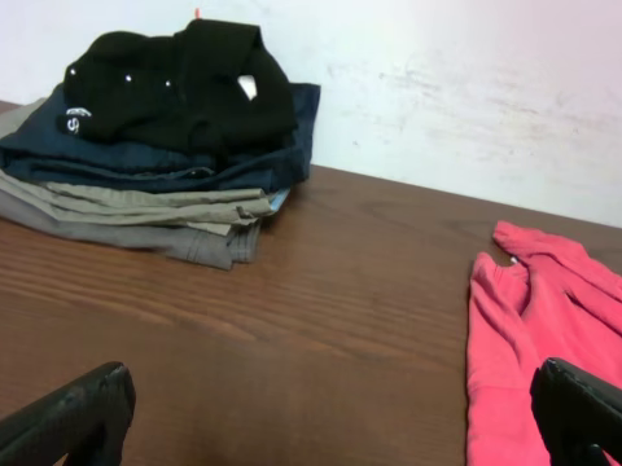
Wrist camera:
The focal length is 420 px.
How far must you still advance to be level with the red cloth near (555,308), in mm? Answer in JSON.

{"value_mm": 263}

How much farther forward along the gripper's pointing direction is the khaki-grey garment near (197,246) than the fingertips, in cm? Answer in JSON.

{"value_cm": 25.3}

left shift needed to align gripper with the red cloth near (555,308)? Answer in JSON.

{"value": false}

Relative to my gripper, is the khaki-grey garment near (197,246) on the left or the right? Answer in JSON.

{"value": "left"}

